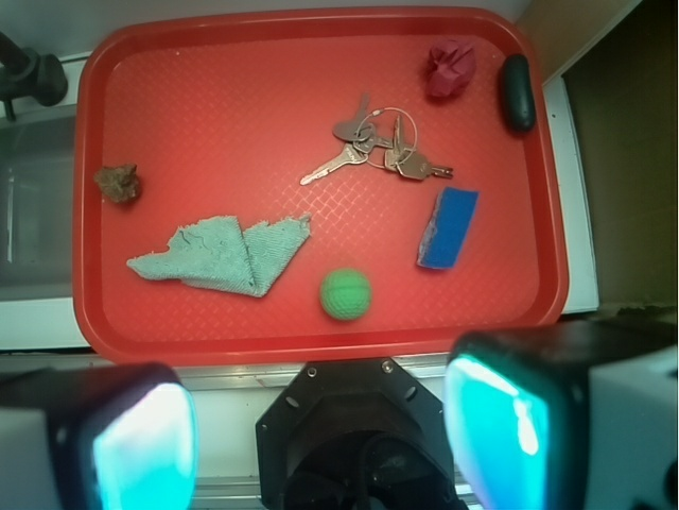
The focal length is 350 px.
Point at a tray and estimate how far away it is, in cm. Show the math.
Location: (265, 342)
Opposite edges: (75, 196), (554, 173)
Size in the image = sqrt((554 - 75)^2 + (196 - 173)^2) = 480 px
Physical size: about 41.1 cm
Distance = focal length * physical size / size in the image = 350 * 41.1 / 480 = 30.0 cm
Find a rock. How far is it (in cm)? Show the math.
Location: (117, 183)
Opposite edges: (97, 186), (138, 182)
Size in the image = sqrt((138 - 97)^2 + (186 - 182)^2) = 41 px
Physical size: about 3.2 cm
Distance = focal length * physical size / size in the image = 350 * 3.2 / 41 = 27.3 cm
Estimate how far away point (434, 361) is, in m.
0.28
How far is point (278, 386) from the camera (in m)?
0.28
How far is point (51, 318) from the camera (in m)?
0.29
